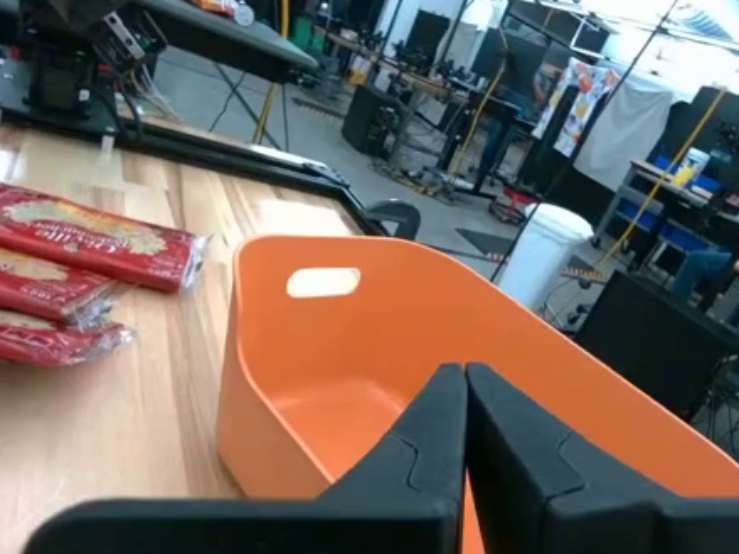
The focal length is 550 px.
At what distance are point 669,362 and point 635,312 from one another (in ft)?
0.78

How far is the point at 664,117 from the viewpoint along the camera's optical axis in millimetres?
3524

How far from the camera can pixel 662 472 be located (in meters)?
0.30

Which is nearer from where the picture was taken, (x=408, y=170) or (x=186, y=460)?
(x=186, y=460)

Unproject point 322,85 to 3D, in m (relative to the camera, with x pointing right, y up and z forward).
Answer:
(-0.426, 1.793, 5.201)

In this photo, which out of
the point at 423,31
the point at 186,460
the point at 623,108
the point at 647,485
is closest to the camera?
the point at 647,485

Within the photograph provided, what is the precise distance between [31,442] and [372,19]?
5135mm

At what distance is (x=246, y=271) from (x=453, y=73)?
159.74 inches

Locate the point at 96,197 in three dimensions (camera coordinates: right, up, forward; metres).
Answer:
(-0.257, 0.075, 0.543)

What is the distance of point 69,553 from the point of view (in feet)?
0.12

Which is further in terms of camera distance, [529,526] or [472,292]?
[472,292]

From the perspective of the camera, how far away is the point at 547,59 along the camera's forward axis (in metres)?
3.74

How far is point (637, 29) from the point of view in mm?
4179

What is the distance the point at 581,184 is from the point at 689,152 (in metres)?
1.61

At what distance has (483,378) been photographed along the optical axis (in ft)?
0.32

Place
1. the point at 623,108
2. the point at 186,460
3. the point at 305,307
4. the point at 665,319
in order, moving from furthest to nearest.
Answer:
the point at 623,108
the point at 665,319
the point at 305,307
the point at 186,460

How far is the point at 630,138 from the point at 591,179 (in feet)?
1.24

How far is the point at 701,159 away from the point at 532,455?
2.67m

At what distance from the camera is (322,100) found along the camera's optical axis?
201.85 inches

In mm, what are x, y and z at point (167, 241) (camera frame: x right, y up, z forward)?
(-173, 30, 491)

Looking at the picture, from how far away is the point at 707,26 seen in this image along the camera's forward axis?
385.8 cm

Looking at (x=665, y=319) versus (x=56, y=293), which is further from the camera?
(x=665, y=319)

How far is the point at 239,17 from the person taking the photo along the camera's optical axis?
1112mm
